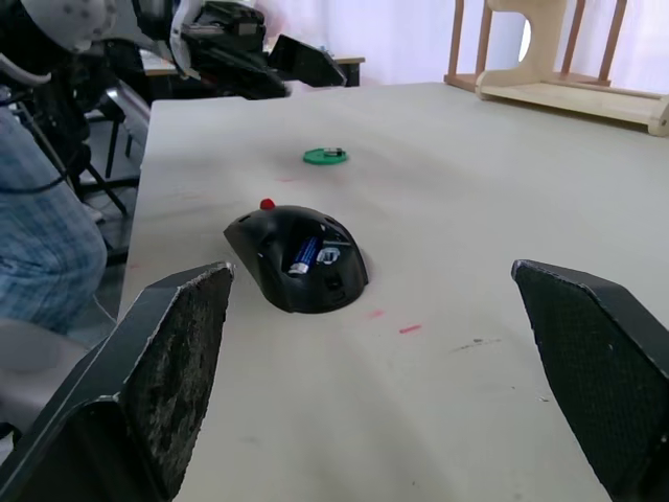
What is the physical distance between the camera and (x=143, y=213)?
320 millimetres

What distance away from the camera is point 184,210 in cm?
32.4

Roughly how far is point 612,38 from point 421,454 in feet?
3.37

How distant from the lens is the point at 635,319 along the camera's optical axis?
0.07m

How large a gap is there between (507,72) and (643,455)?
0.80 m

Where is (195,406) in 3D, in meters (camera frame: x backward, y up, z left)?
(-0.075, -0.030, 0.026)

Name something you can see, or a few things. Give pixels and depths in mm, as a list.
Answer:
- blue battery (306, 255): 216 mm
- receiver (335, 155): 430 mm

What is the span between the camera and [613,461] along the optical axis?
0.07 m

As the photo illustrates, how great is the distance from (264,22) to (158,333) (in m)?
0.31

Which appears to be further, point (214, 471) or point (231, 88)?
point (231, 88)

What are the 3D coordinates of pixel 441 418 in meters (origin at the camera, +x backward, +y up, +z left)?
(-0.151, -0.064, -0.039)

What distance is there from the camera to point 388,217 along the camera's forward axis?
1.001ft

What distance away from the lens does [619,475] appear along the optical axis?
0.217ft

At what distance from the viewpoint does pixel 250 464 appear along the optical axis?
0.444 feet

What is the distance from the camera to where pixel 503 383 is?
165 mm

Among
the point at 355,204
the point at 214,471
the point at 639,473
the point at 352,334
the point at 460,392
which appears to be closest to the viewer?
the point at 639,473

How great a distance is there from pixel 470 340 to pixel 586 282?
11.7 cm

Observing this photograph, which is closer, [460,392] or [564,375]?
[564,375]
